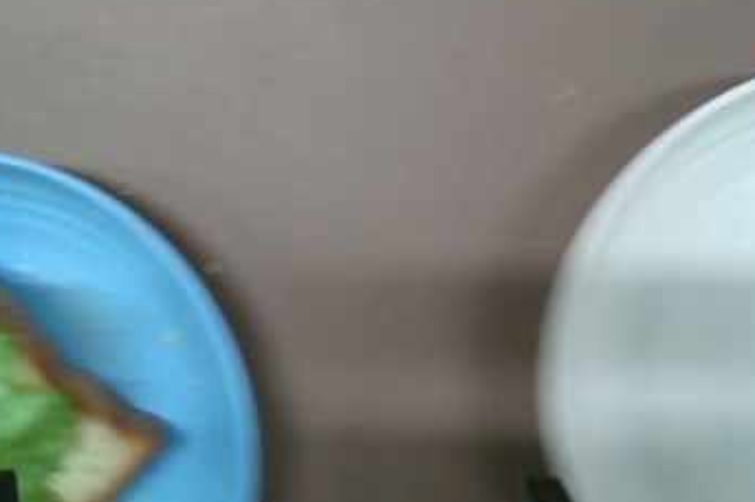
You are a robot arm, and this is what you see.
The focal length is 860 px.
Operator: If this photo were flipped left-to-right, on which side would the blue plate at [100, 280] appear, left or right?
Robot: Right.
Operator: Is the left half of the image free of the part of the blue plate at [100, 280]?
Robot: No.
